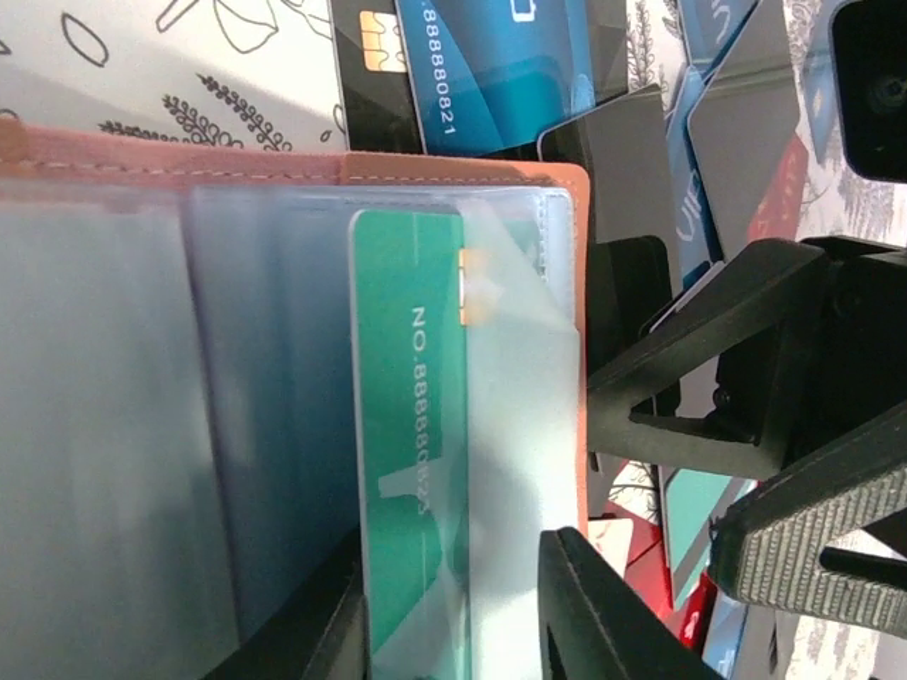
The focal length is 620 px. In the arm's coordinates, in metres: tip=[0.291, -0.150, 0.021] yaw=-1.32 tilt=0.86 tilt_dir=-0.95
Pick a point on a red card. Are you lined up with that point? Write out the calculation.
Red card: at (780, 211)
Where the gripper would land, going straight down: (466, 559)
Gap right in the image: about 0.198 m
Gap up in the image: about 0.058 m
Image right, in the arm's axes = (cos(yaw), sin(yaw)) = (cos(-1.32), sin(-1.32)) = (0.248, -0.969)
Image up, in the arm's axes = (-sin(yaw), cos(yaw)) = (0.969, 0.248)
Move = gap right * image right + gap up * image up = 0.198 * (0.248, -0.969) + 0.058 * (0.969, 0.248) = (0.105, -0.177) m
New position = tip + move = (0.291, -0.150) + (0.105, -0.177) = (0.396, -0.327) m
Distance to move = sqrt(0.105^2 + (-0.177)^2) = 0.206 m
Lined up (within 0.02 m)? 0.206 >= 0.02, so no
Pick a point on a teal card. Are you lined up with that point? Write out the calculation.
Teal card: at (408, 244)
Where the gripper would land, going straight down: (466, 559)
Gap right in the image: about -0.014 m
Gap up in the image: about 0.049 m
Image right, in the arm's axes = (cos(yaw), sin(yaw)) = (cos(-1.32), sin(-1.32)) = (0.248, -0.969)
Image up, in the arm's axes = (-sin(yaw), cos(yaw)) = (0.969, 0.248)
Move = gap right * image right + gap up * image up = -0.014 * (0.248, -0.969) + 0.049 * (0.969, 0.248) = (0.044, 0.026) m
New position = tip + move = (0.291, -0.150) + (0.044, 0.026) = (0.335, -0.124) m
Distance to move = sqrt(0.044^2 + 0.026^2) = 0.051 m
Lined up (within 0.02 m)? 0.051 >= 0.02, so no
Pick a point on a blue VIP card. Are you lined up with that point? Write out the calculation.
Blue VIP card: at (696, 225)
Where the gripper would land, going straight down: (466, 559)
Gap right in the image: about 0.119 m
Gap up in the image: about 0.052 m
Image right, in the arm's axes = (cos(yaw), sin(yaw)) = (cos(-1.32), sin(-1.32)) = (0.248, -0.969)
Image up, in the arm's axes = (-sin(yaw), cos(yaw)) = (0.969, 0.248)
Move = gap right * image right + gap up * image up = 0.119 * (0.248, -0.969) + 0.052 * (0.969, 0.248) = (0.080, -0.102) m
New position = tip + move = (0.291, -0.150) + (0.080, -0.102) = (0.371, -0.252) m
Distance to move = sqrt(0.080^2 + (-0.102)^2) = 0.130 m
Lined up (within 0.02 m)? 0.130 >= 0.02, so no
